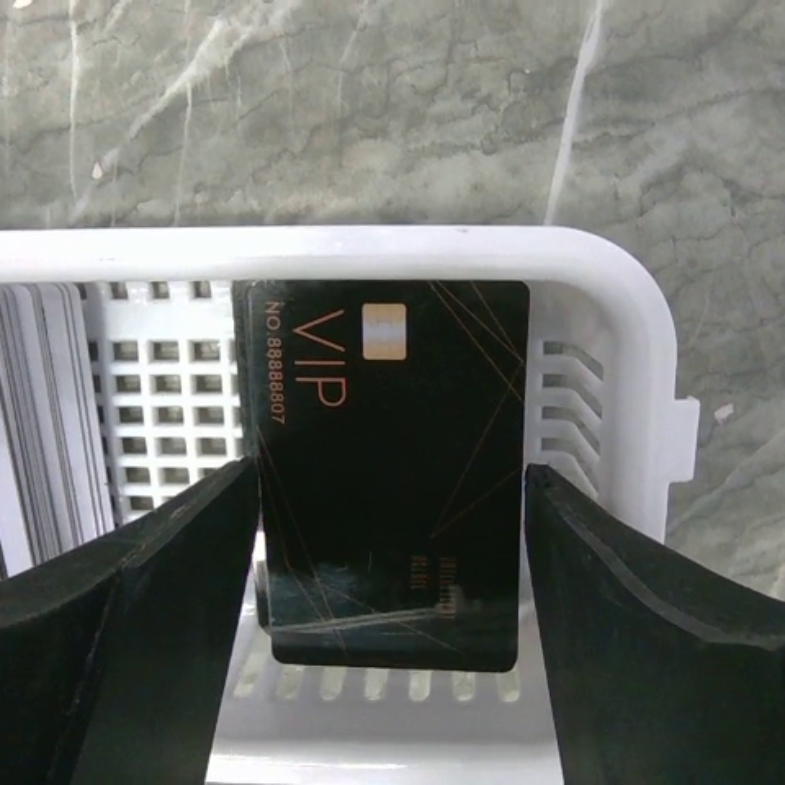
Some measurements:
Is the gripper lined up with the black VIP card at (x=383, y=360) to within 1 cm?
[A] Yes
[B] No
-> B
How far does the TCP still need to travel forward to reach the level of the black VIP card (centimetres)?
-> 0.8 cm
